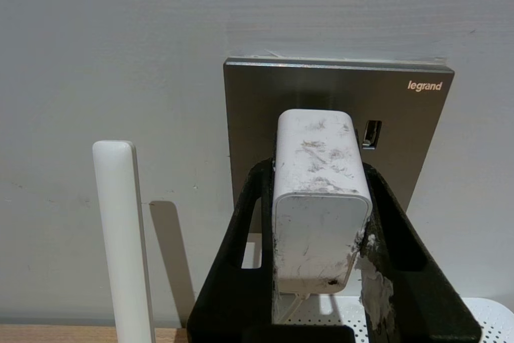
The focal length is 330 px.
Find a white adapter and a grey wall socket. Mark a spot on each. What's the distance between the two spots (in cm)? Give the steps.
White adapter: at (320, 210), depth ≈ 10.0 cm
Grey wall socket: at (414, 130), depth ≈ 13.9 cm
Offset in the image plane ≈ 5.4 cm
Depth offset = 13.9 - 10.0 = 3.9 cm
Straight-line distance = sqrt(offset in the image plane^2 + depth offset^2) = sqrt(5.4^2 + 3.9^2) = 6.7 cm
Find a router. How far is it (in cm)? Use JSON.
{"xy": [495, 321], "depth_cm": 20.7}
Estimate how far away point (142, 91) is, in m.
0.14
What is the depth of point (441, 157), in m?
0.16
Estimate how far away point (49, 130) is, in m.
0.15
